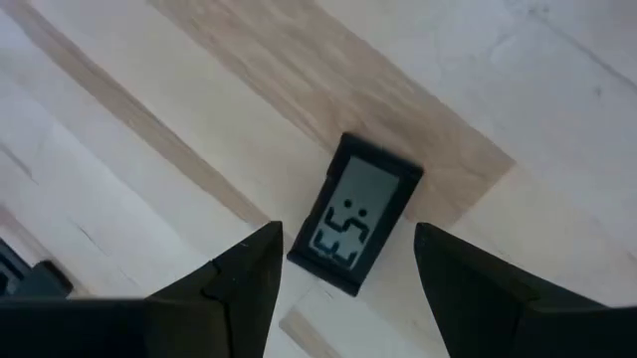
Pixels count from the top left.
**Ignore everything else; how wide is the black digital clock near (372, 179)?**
33 mm.

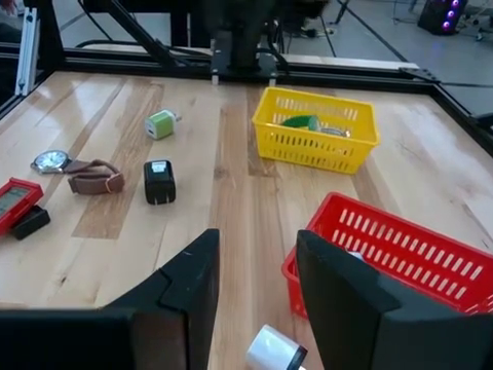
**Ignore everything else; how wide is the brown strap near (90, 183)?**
57 mm.

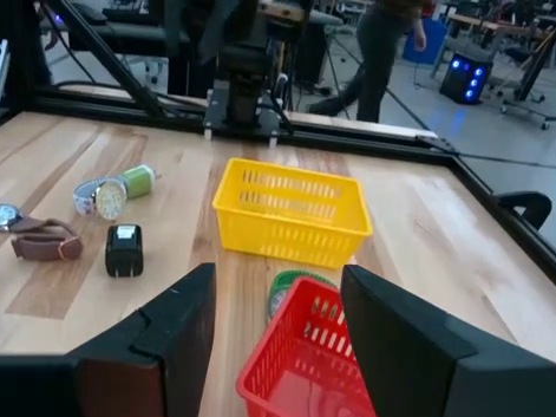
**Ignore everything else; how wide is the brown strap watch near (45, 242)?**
56 mm.

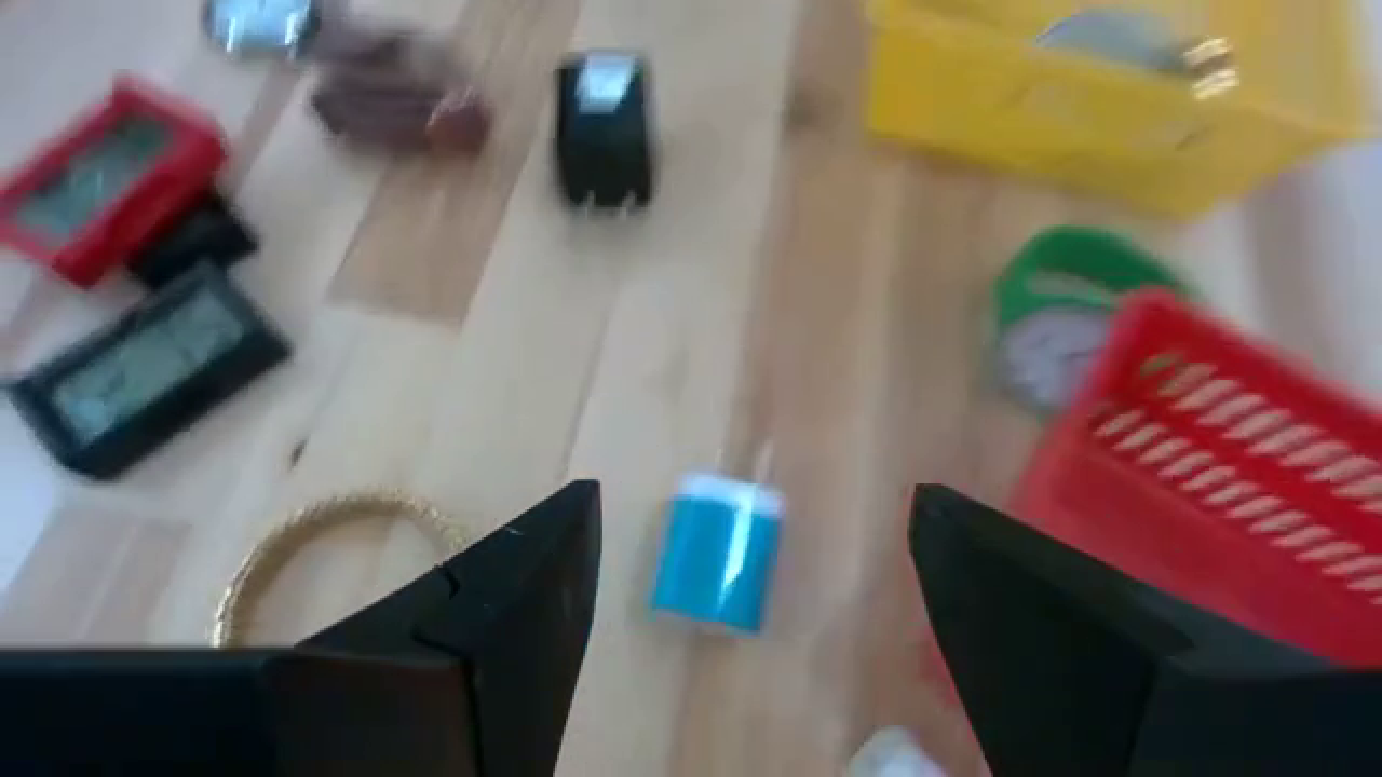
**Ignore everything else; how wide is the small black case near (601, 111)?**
30 mm.

